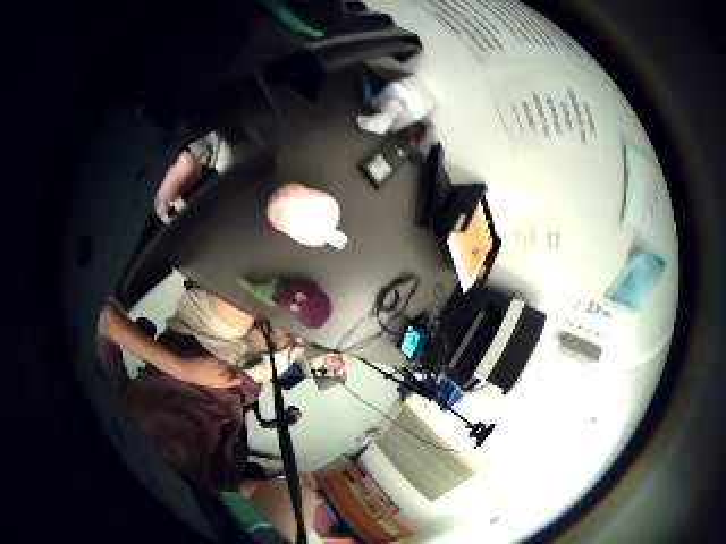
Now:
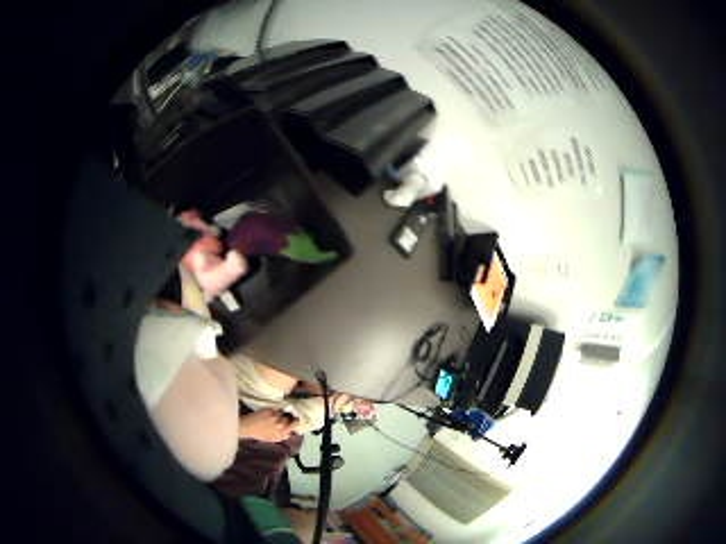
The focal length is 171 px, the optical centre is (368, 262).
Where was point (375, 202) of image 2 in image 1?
[345, 124]
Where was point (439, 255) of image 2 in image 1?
[416, 194]
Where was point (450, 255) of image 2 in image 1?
[429, 197]
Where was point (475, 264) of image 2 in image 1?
[456, 212]
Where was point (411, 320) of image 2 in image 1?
[378, 263]
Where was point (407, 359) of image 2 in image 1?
[369, 306]
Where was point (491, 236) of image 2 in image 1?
[478, 188]
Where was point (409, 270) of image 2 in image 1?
[379, 204]
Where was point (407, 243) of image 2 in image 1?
[378, 172]
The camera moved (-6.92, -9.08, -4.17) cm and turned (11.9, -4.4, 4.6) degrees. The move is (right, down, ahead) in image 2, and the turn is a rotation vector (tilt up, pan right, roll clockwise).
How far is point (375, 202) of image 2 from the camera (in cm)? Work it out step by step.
Same point in image 1: (345, 124)
Lens distortion: too large to triangulate
Estimated depth ≈ 48.2 cm
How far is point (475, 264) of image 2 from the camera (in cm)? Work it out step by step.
Same point in image 1: (456, 212)
Lens distortion: too large to triangulate
Estimated depth ≈ 56.8 cm
